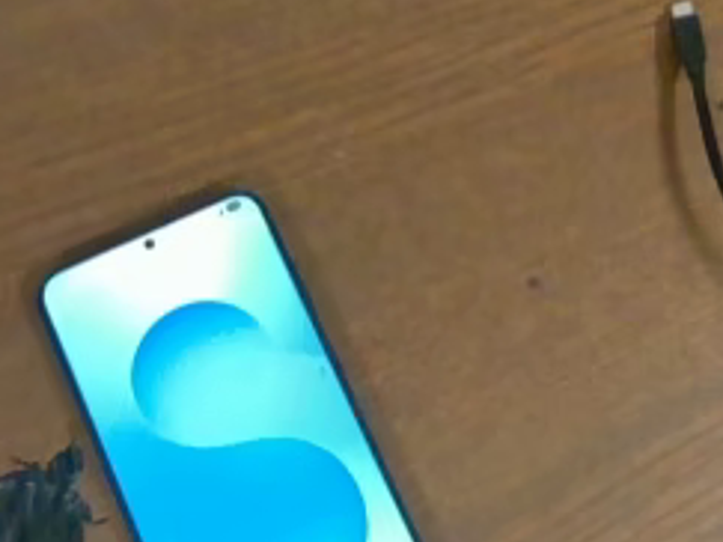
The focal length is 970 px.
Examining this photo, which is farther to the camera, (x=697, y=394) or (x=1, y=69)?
(x=1, y=69)

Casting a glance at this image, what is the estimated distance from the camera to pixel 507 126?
340 millimetres

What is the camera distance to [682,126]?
0.337 metres

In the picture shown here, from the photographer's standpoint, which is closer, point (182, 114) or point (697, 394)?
point (697, 394)

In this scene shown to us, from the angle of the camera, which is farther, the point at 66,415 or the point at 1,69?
the point at 1,69

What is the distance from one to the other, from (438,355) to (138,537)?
10.6cm

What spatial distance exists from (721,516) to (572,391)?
6.5 centimetres

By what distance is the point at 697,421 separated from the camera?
0.319 meters

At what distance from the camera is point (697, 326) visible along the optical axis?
0.324 meters

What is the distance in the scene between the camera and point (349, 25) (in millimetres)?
350

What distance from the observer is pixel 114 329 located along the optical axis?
0.326m

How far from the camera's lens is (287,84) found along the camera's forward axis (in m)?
0.347

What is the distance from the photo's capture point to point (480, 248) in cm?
33.3

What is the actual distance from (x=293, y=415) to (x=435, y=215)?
0.081 metres

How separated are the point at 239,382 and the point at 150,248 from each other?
0.052 meters

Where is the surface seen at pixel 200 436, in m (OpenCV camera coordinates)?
(-0.048, 0.050, 0.319)

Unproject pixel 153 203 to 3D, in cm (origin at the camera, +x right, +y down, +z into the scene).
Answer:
(-6.8, -2.3, 34.1)

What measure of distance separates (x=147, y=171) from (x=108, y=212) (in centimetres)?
1.8

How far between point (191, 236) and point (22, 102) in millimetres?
78

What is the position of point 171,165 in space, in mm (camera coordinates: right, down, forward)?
(-63, -36, 343)

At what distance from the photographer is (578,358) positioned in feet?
1.065
